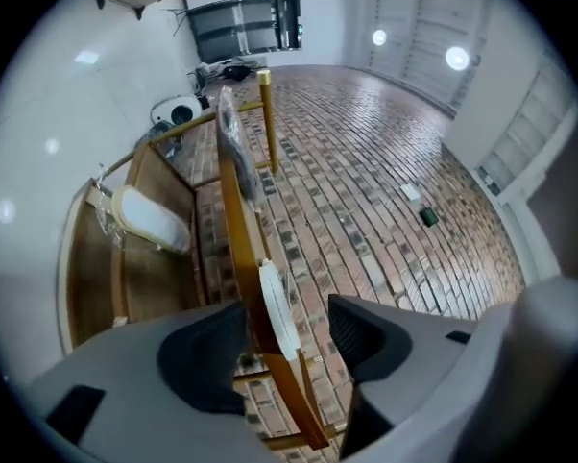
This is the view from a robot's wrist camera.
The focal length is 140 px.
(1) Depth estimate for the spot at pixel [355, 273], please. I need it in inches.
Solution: ~18.1 in.
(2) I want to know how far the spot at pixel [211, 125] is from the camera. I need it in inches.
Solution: ~38.6 in.
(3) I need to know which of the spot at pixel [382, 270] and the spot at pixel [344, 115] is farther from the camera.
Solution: The spot at pixel [344, 115].
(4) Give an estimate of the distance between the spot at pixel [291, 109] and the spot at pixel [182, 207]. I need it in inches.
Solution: ~47.5 in.
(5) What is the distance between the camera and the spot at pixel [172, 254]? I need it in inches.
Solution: ~12.2 in.
